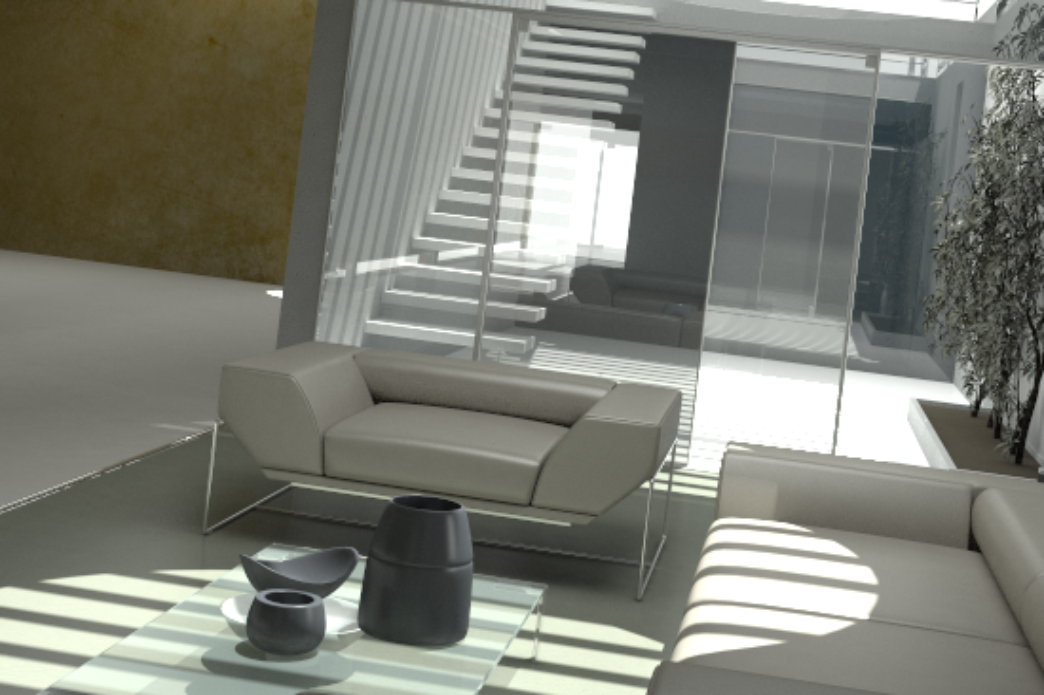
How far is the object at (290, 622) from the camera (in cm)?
377.6
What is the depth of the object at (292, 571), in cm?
417.1
